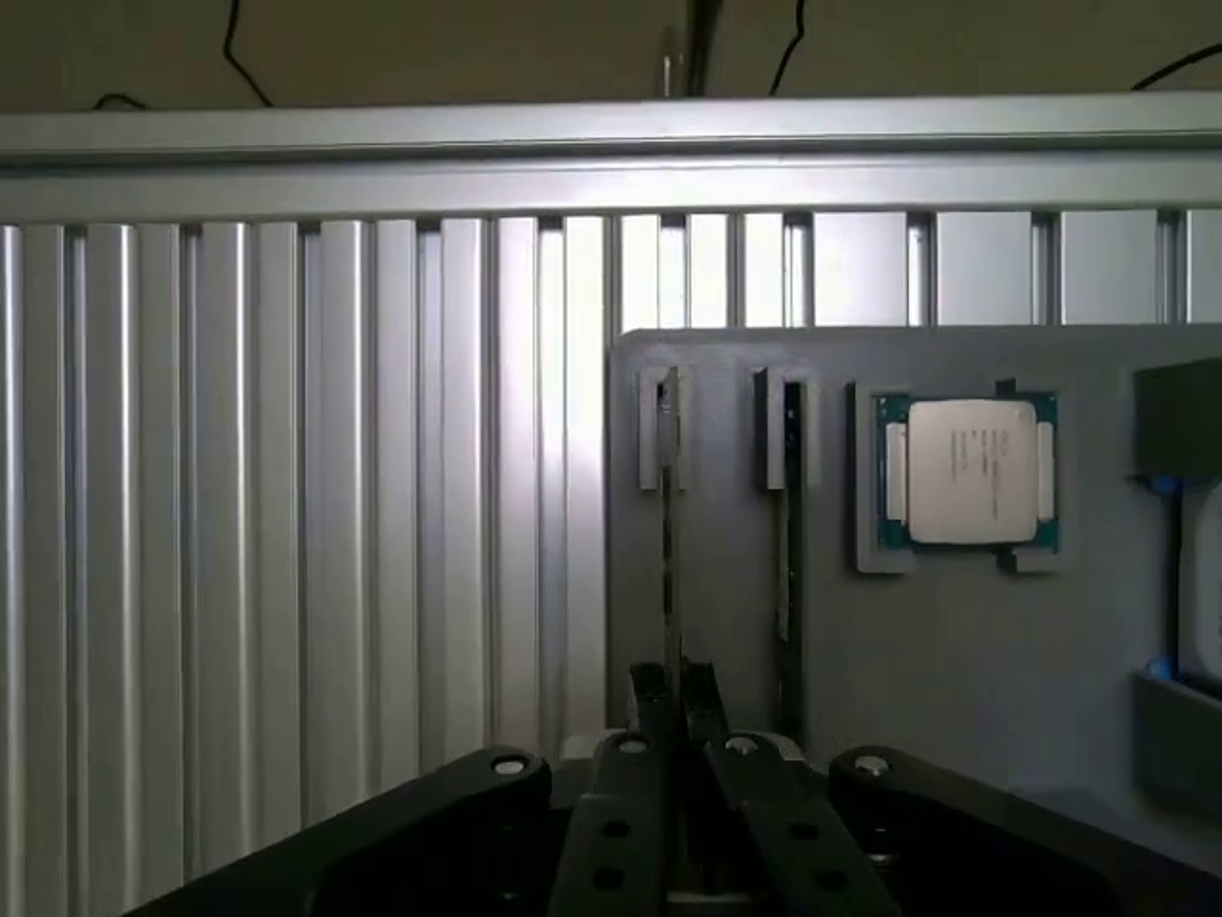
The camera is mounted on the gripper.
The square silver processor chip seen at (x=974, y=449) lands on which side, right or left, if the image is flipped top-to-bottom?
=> right
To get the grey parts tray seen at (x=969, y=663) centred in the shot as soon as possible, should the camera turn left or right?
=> right
